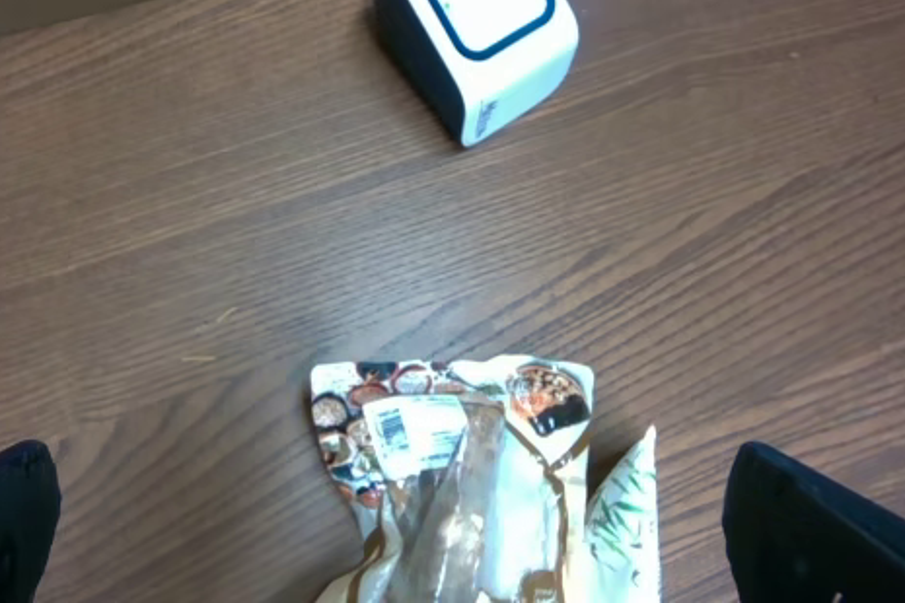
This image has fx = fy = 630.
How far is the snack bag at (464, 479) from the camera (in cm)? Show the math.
Real size ≈ 13.1 cm
Edges: (333, 479), (584, 479)
Apparent size = 584 − 333 = 251 px
Depth = focal length × real size ÷ apparent size = 630 × 13.1 ÷ 251 = 32.9 cm
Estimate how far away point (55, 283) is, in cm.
36.0
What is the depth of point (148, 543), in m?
0.327
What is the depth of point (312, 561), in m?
0.331
